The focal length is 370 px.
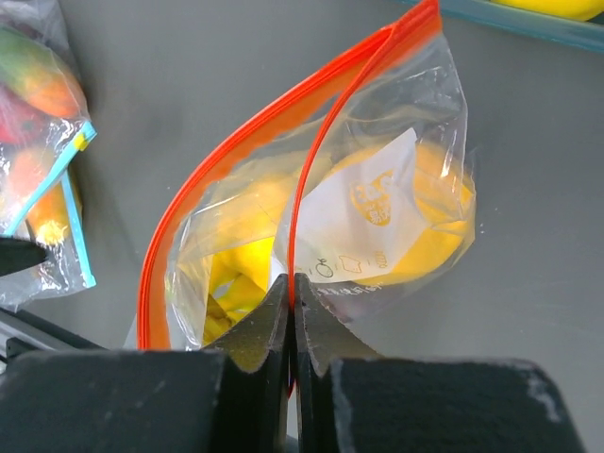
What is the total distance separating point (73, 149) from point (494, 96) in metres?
0.358

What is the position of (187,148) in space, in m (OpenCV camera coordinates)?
(-0.119, -0.084, 0.384)

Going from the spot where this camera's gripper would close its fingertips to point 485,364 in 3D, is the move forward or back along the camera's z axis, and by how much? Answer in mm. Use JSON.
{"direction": "back", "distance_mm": 116}

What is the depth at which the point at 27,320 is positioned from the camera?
55.8cm

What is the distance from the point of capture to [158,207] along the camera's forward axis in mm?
412

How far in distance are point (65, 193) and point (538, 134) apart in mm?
467

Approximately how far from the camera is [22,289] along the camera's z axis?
1.472 ft

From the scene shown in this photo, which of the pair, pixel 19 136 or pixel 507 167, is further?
pixel 19 136

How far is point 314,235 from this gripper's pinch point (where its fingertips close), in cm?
2.9

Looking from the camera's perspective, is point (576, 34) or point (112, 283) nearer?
point (576, 34)

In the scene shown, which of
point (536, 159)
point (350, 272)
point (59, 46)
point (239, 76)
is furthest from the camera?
point (59, 46)

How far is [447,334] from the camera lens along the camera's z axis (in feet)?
0.958

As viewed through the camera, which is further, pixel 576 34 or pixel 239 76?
pixel 239 76

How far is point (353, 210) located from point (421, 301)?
0.518 feet

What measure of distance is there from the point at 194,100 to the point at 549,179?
0.318 metres

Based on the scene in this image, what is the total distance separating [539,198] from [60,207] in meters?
0.472

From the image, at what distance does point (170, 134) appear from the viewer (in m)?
0.391

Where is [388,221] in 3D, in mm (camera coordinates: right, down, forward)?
(42, -4, 180)

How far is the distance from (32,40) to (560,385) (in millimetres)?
585

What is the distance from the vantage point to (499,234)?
26.8 cm

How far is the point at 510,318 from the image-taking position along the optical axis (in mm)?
271

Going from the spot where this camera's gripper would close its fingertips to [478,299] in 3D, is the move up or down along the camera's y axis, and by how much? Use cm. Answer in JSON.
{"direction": "down", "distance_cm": 3.3}

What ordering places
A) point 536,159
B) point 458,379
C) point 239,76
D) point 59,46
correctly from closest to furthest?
point 458,379 < point 536,159 < point 239,76 < point 59,46

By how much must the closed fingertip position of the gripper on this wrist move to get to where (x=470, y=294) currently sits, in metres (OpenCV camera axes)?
(0.133, 0.030, 0.132)

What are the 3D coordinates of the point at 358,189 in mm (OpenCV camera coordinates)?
(26, -19, 175)

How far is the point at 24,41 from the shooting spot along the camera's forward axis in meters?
0.382

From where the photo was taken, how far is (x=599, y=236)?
0.242 m
